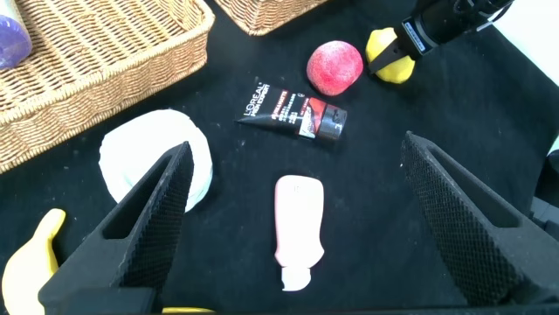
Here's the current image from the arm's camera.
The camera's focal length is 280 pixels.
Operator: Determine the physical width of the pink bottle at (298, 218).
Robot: Something like 4.6 cm.
